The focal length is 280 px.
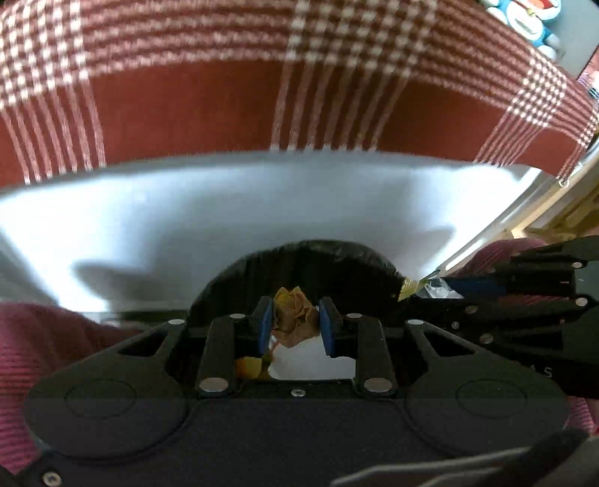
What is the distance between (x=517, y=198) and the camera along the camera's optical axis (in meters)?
0.423

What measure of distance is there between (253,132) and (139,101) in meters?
0.082

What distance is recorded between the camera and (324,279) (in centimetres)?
33.1

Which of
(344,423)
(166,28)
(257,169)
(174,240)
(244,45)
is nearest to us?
(344,423)

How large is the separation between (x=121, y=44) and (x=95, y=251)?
0.333 m

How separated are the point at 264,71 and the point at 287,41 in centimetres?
2.4

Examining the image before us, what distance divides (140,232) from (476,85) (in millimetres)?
397

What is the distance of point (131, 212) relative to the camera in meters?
0.290

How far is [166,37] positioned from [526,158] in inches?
15.07

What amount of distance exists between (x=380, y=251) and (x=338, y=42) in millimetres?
397

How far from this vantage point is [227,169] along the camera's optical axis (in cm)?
27.3

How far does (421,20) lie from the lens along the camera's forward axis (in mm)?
121

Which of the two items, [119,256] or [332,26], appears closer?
[332,26]

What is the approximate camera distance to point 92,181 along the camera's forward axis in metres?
0.237

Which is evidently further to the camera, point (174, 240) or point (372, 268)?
point (174, 240)

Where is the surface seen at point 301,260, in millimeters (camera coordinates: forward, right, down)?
(308, 4, 26)

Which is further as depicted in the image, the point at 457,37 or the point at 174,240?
the point at 174,240

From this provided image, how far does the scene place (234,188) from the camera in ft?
0.977

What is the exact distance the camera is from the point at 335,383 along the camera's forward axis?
6.2 cm

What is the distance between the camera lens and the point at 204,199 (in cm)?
30.0

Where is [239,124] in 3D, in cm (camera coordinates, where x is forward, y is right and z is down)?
(17.4, -4.0, -7.4)

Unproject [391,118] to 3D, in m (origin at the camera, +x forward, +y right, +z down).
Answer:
(0.191, 0.071, -0.089)

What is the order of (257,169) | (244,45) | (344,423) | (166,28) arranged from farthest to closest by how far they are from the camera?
(257,169), (244,45), (166,28), (344,423)
